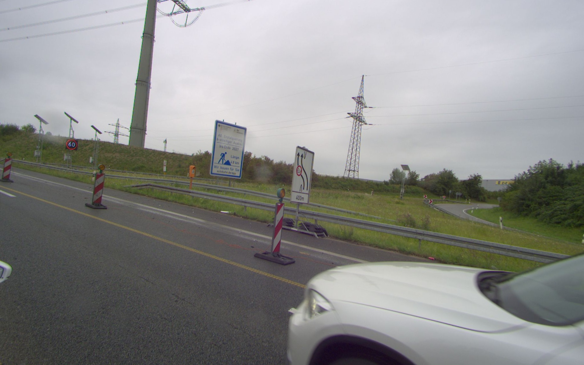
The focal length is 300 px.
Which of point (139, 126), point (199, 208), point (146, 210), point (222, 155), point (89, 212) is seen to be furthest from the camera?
point (139, 126)

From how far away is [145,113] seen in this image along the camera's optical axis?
7868 cm

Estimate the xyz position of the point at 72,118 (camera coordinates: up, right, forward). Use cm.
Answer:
(762, -2428, 3306)

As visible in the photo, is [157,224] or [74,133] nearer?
[157,224]

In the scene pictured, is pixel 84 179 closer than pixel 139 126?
Yes

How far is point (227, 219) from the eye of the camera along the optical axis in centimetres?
1211

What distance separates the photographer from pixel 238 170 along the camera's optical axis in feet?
82.5

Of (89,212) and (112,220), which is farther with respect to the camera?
(89,212)

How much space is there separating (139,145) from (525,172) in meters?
83.2

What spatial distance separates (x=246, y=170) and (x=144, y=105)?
37.1 metres

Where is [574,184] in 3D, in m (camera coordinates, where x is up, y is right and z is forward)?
(0.71, 33.92, 36.26)

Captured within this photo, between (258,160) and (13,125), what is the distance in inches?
2603

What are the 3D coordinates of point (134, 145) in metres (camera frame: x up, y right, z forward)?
(9.49, -35.10, 66.21)

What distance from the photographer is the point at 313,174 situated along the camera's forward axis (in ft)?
38.9

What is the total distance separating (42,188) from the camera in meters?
14.7

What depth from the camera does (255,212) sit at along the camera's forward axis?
1419 centimetres

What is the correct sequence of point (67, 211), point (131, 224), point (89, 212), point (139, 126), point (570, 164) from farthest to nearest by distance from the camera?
point (139, 126)
point (570, 164)
point (89, 212)
point (67, 211)
point (131, 224)

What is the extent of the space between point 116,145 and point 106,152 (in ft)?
10.3

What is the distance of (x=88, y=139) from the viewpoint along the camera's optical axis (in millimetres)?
67836

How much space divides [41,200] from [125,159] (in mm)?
56856

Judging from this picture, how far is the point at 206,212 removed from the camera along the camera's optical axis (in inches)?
537

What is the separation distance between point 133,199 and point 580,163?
57928 millimetres

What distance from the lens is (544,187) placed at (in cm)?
3790
